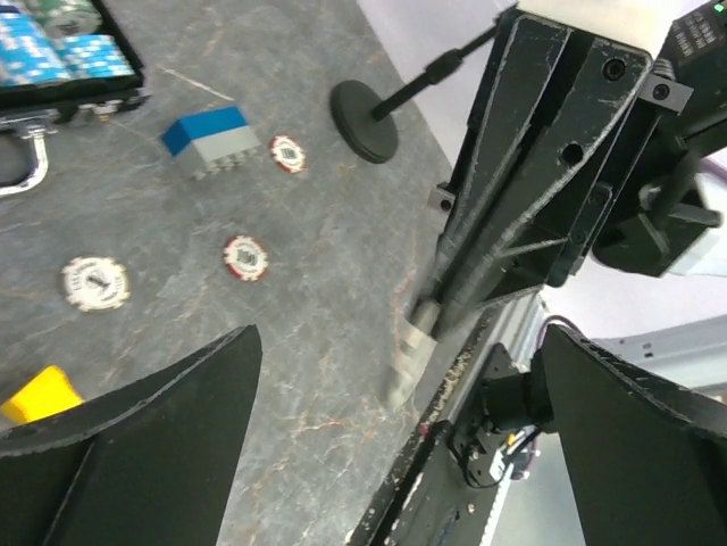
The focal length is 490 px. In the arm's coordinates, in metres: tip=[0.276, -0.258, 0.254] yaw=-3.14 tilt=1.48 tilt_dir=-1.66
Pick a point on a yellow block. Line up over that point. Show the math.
Yellow block: at (47, 397)
Where the gripper would land: (108, 457)
Gap right in the picture ≈ -0.045 m
Gap up in the picture ≈ 0.021 m
Picture right, in the arm's axes = (cos(yaw), sin(yaw)) = (cos(-3.14), sin(-3.14)) = (-1.000, -0.002)
Picture up, in the arm's axes = (-sin(yaw), cos(yaw)) = (0.002, -1.000)
Move = gap right · picture right + gap up · picture up = -0.045 · (-1.000, -0.002) + 0.021 · (0.002, -1.000) = (0.045, -0.021) m
Goal = tip + move = (0.276, -0.258) + (0.045, -0.021) = (0.321, -0.279) m
Distance to move = √(0.045² + (-0.021)²) = 0.050 m
Lined up before moving (within 0.02 m)? 0.050 ≥ 0.02, so no
